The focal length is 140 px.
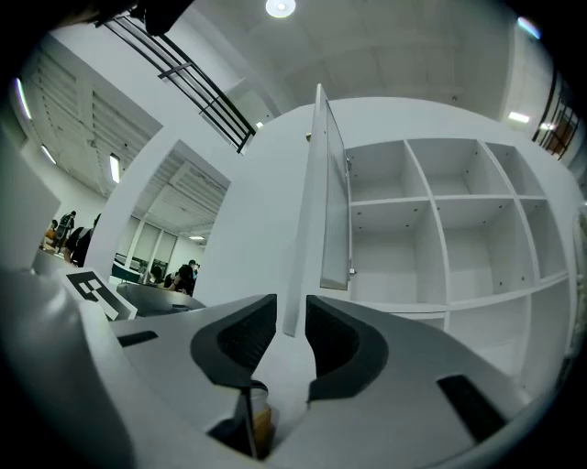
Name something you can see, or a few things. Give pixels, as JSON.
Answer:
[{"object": "cabinet door", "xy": [333, 211]}]

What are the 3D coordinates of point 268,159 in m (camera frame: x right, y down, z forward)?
(-0.250, -0.740, 1.345)

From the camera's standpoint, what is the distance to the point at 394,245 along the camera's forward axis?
20.05 inches

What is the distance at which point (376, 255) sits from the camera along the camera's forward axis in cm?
53.4

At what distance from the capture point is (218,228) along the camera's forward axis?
4.120ft

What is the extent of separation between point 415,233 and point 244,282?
0.947m

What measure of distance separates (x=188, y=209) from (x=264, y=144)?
2.586 meters

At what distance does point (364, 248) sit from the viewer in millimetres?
569

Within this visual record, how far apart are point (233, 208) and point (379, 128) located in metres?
1.419

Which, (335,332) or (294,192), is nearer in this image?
(335,332)

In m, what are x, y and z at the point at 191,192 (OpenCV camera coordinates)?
(-1.862, -0.697, 2.182)

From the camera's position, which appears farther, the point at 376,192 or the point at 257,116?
the point at 257,116

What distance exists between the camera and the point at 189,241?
5401 mm

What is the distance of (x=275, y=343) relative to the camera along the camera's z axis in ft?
1.880

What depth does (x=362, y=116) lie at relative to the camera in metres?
0.947

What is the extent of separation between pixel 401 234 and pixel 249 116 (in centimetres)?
483.7

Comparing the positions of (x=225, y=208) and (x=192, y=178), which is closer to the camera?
(x=225, y=208)

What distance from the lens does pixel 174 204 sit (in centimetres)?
274.4
